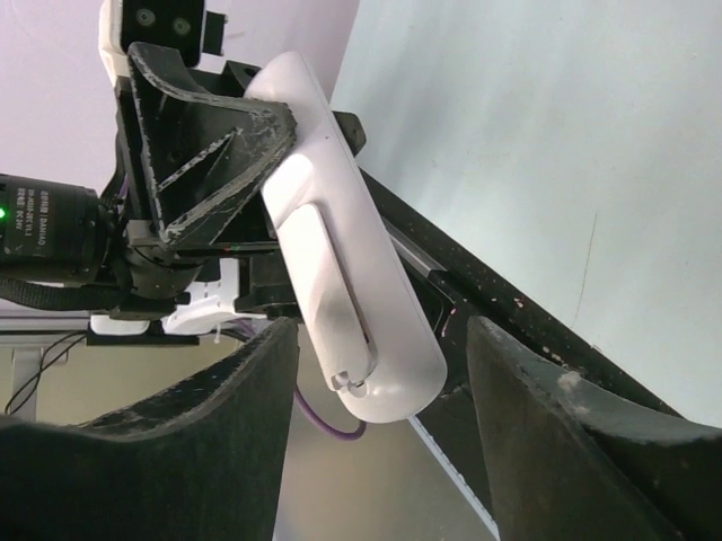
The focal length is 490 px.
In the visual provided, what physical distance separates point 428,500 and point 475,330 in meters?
0.33

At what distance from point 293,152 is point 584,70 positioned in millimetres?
240

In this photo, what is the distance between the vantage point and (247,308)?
397 mm

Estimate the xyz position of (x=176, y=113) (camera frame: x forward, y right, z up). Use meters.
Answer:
(0.217, -0.081, 0.069)

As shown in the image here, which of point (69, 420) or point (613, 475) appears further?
point (69, 420)

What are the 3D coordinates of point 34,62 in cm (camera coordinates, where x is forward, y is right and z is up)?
(53.5, -35.1, 22.4)

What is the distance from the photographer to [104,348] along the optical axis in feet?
2.25

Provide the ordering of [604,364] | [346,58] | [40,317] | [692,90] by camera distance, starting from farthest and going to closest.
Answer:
1. [40,317]
2. [346,58]
3. [604,364]
4. [692,90]

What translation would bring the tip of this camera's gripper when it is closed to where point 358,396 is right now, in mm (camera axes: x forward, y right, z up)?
(6, -8, -22)

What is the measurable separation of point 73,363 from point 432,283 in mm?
530

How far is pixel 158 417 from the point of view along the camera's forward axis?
7.5 cm

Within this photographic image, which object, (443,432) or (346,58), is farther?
(346,58)

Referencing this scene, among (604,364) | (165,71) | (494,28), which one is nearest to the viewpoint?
(165,71)

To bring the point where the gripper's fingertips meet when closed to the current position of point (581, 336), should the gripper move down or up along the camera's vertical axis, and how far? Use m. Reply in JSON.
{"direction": "down", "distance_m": 0.024}

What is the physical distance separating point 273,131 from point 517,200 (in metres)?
0.24

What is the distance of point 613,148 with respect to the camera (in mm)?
292

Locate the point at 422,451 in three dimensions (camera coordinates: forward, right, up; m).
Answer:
(0.419, 0.054, -0.158)

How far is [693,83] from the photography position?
25.5 cm

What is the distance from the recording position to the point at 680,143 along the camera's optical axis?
258 mm

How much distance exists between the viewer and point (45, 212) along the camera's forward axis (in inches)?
10.10

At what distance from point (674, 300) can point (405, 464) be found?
0.28 m

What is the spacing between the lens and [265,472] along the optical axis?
103 millimetres

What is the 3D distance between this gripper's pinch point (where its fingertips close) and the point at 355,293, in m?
0.01

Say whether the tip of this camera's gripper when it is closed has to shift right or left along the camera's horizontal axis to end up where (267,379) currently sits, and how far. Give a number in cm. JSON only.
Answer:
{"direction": "left", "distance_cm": 2.7}

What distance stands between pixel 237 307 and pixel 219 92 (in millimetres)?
202

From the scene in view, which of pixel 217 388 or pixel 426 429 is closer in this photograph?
pixel 217 388

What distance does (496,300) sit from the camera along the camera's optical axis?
0.38 m
